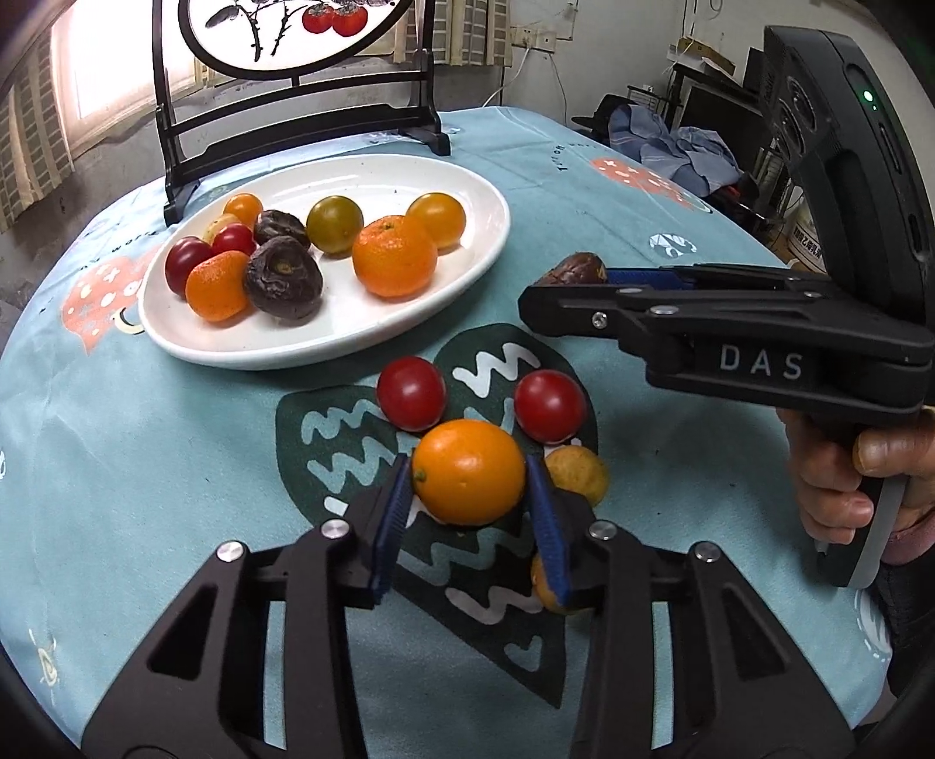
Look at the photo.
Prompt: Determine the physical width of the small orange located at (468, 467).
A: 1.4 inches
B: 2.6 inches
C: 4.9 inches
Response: A

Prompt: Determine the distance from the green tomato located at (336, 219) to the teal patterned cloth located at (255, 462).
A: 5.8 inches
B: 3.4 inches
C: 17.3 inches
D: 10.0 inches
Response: A

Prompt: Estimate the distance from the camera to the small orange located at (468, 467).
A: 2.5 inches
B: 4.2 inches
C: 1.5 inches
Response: B

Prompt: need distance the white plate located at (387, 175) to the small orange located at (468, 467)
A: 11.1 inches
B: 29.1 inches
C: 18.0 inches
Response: A

